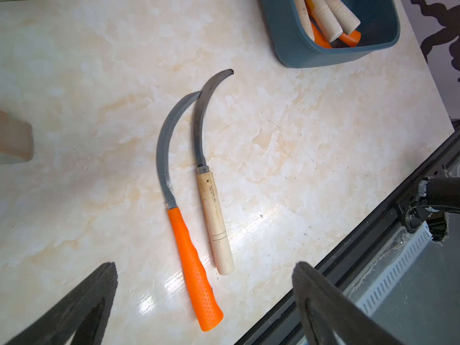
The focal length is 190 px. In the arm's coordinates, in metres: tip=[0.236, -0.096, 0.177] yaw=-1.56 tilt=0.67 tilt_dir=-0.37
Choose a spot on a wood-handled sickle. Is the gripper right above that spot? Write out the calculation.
Wood-handled sickle: at (205, 177)
Where the gripper would land: (166, 225)
Error right in the picture: about 0.047 m
Error up in the picture: about 0.058 m
Picture right, in the arm's axes = (cos(yaw), sin(yaw)) = (cos(-1.56), sin(-1.56)) = (0.011, -1.000)
Picture up, in the arm's axes = (-sin(yaw), cos(yaw)) = (1.000, 0.011)
Move = error right * picture right + error up * picture up = 0.047 * (0.011, -1.000) + 0.058 * (1.000, 0.011) = (0.059, -0.046) m
New position = tip + move = (0.236, -0.096) + (0.059, -0.046) = (0.295, -0.142) m
Distance to move = sqrt(0.059^2 + (-0.046)^2) = 0.075 m
Lined up (within 0.02 m)? 0.075 >= 0.02, so no
